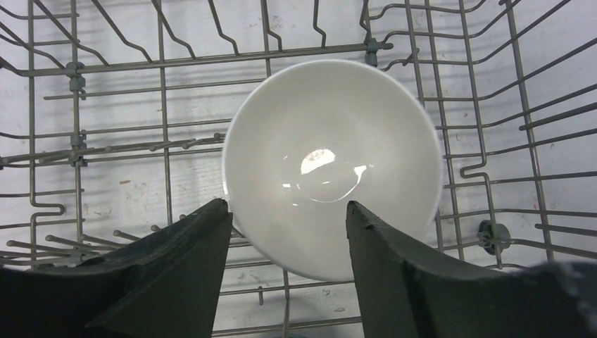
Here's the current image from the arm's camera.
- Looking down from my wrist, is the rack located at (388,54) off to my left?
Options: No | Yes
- No
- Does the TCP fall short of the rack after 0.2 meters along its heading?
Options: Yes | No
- Yes
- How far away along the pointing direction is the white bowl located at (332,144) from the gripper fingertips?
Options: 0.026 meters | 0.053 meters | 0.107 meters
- 0.053 meters
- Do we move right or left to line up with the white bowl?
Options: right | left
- right
